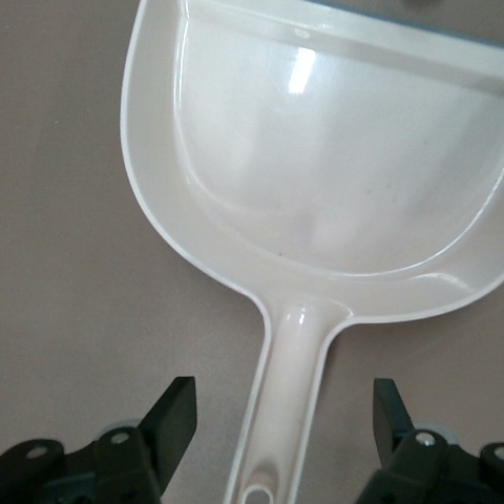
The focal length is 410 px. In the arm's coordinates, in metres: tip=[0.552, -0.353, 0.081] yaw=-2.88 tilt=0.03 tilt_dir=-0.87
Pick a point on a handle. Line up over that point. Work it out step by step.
Handle: pixel (282, 398)
Where the gripper would land: (288, 382)
Gap right in the picture ≈ -0.003 m
Gap up in the picture ≈ -0.007 m
Picture right, in the arm's axes = (cos(yaw), sin(yaw)) = (cos(-2.88), sin(-2.88)) = (-0.966, -0.259)
Picture up, in the arm's axes = (-sin(yaw), cos(yaw)) = (0.259, -0.966)
Move = gap right × picture right + gap up × picture up = -0.003 × (-0.966, -0.259) + (-0.007) × (0.259, -0.966) = (0.001, 0.008) m
New position = tip + move = (0.552, -0.353) + (0.001, 0.008) = (0.553, -0.345) m
Distance to move = √(0.001² + 0.008²) = 0.008 m
Lined up already (within 0.02 m)? 0.008 < 0.02, so yes
